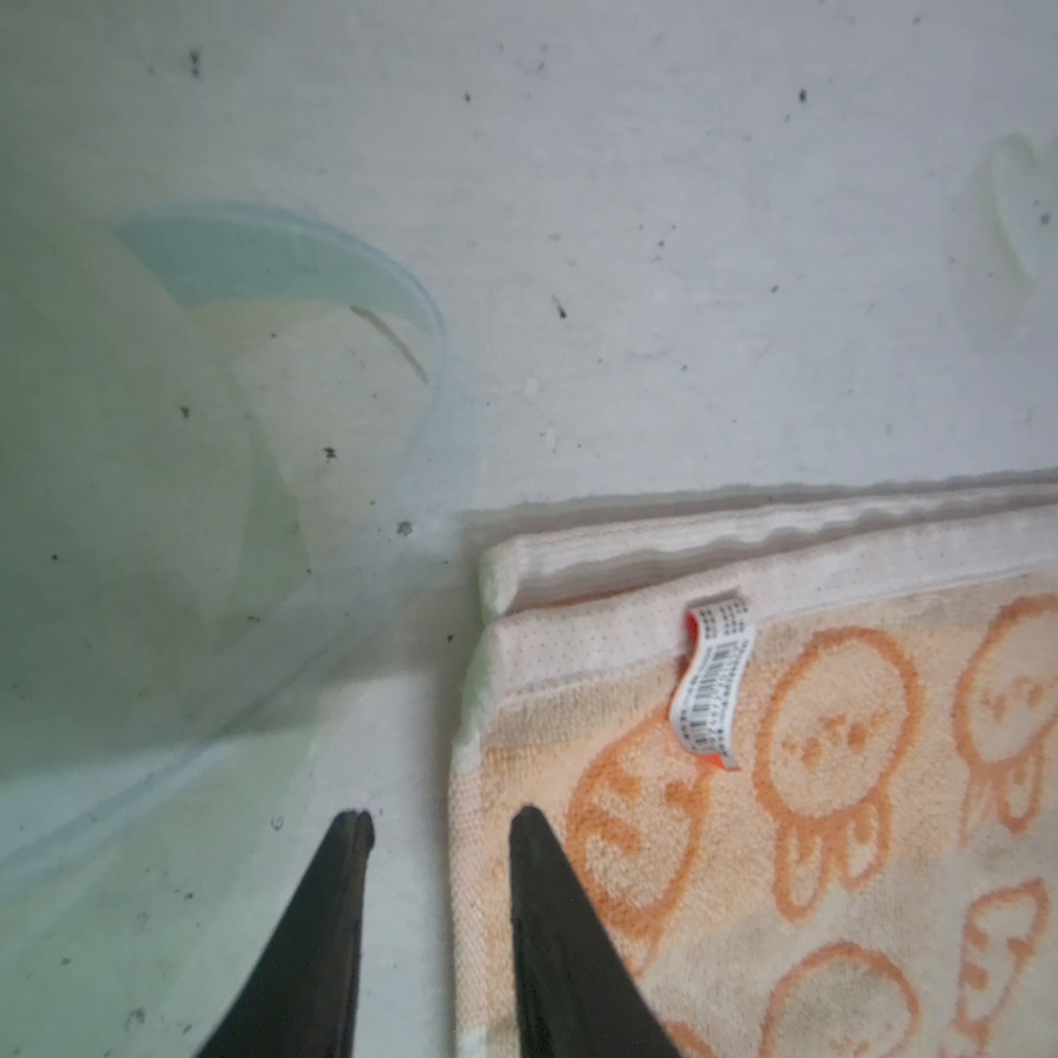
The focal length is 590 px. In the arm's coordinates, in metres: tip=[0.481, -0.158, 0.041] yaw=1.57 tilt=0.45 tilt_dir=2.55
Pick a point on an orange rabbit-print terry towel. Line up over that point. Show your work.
Orange rabbit-print terry towel: at (929, 883)
Spot straight below the gripper: (400, 766)
Gap right in the image ≈ 0.155 m
Gap up in the image ≈ -0.056 m
Image right, in the arm's axes = (cos(yaw), sin(yaw)) = (cos(1.57), sin(1.57)) = (0.001, 1.000)
Image up, in the arm's axes = (-sin(yaw), cos(yaw)) = (-1.000, 0.001)
Move = gap right · image right + gap up · image up = 0.155 · (0.001, 1.000) + (-0.056) · (-1.000, 0.001) = (0.056, 0.155) m
Goal = tip + move = (0.481, -0.158) + (0.056, 0.155) = (0.537, -0.003) m
Length of the move = √(0.056² + 0.155²) = 0.165 m
Lined up to begin with (within 0.02 m)? 0.165 ≥ 0.02, so no
